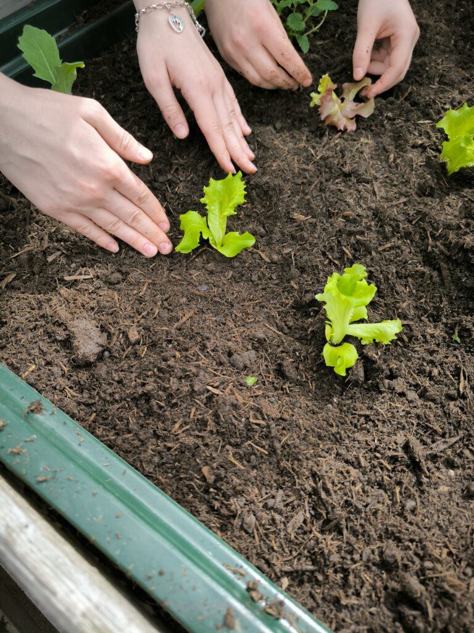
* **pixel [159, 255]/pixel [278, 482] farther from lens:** pixel [159, 255]
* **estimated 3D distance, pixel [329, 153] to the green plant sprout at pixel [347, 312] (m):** 0.201
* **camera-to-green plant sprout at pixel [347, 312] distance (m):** 0.621
